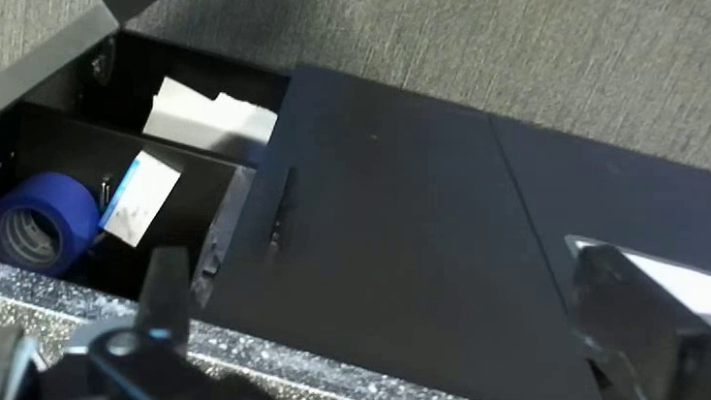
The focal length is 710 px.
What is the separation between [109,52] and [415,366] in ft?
2.53

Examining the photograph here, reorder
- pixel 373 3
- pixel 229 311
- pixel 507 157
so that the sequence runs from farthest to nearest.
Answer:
pixel 373 3 → pixel 507 157 → pixel 229 311

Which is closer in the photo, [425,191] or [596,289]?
[596,289]

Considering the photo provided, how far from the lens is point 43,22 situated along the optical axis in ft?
4.00

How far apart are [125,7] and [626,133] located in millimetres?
1022

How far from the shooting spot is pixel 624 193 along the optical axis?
103.4 cm

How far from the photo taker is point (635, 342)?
145 mm

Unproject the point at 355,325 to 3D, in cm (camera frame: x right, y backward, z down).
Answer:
(-0.1, -56.7, 10.0)

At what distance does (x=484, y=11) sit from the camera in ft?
3.90

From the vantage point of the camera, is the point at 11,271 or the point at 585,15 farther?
the point at 585,15

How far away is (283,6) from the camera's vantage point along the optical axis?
119.3cm

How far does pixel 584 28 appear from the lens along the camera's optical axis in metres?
1.20

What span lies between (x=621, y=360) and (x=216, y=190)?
687mm

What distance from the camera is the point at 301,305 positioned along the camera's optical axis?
57.1 cm

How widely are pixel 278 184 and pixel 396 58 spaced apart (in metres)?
0.54

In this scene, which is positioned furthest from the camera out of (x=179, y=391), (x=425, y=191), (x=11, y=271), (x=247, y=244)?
(x=425, y=191)

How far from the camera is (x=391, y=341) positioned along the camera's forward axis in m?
0.56

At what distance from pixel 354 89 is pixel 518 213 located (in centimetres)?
40.3

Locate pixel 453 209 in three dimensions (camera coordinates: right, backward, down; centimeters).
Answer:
(10.8, -82.0, 1.1)

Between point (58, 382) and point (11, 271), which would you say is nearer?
point (58, 382)

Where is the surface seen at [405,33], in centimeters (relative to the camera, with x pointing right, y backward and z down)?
(8.0, -120.4, -27.7)

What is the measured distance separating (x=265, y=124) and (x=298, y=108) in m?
0.12

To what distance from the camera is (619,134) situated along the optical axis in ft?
4.15
